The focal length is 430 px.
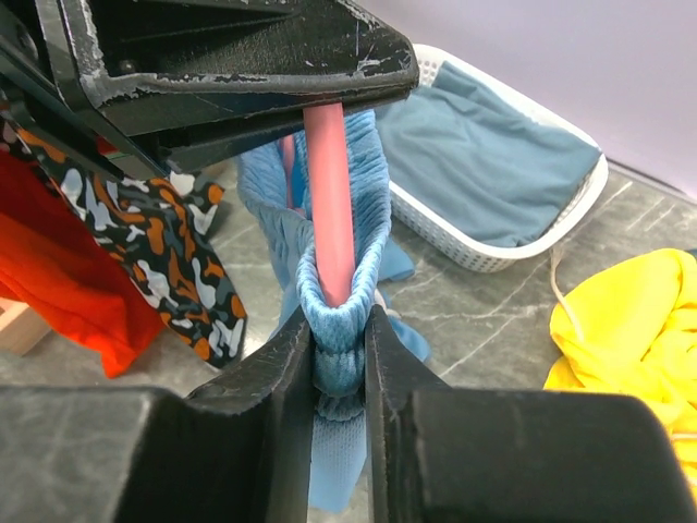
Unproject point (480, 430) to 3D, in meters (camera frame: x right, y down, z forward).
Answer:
(0.009, 0.013, 0.032)

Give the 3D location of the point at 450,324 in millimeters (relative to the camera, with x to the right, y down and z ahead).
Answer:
(109, 76, 499)

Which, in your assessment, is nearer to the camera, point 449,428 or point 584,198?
point 449,428

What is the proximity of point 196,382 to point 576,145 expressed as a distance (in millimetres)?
523

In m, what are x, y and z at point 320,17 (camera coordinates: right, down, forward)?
(-0.009, -0.062, 0.109)

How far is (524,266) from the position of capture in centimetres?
53.8

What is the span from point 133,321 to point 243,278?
0.13 metres

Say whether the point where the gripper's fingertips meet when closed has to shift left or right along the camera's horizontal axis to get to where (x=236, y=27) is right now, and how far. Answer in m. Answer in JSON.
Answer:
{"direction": "left", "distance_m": 0.024}

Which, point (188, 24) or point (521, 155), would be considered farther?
point (521, 155)

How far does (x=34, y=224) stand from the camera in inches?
14.25

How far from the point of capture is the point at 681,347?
38.8 centimetres

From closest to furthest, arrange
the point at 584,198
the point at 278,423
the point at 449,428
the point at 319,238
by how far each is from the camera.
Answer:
the point at 449,428 < the point at 278,423 < the point at 319,238 < the point at 584,198

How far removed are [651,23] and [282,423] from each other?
622 millimetres

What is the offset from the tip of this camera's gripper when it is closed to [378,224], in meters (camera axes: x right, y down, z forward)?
(0.013, -0.031, 0.004)

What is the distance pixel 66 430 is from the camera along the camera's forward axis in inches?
1.25

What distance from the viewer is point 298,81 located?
10.6 centimetres

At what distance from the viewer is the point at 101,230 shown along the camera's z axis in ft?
1.04

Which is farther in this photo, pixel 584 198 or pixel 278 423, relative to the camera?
pixel 584 198

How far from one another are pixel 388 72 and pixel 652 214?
2.026 feet

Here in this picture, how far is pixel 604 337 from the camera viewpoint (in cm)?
40.3

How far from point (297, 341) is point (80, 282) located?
14.95 inches

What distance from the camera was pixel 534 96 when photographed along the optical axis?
0.64 metres

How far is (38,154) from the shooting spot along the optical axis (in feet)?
0.87

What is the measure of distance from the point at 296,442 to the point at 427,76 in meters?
0.64

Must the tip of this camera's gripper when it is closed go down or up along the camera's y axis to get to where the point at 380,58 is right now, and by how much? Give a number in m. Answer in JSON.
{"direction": "up", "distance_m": 0.071}

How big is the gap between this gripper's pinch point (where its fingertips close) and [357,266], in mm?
22

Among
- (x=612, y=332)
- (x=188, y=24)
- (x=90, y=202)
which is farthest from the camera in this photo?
(x=612, y=332)
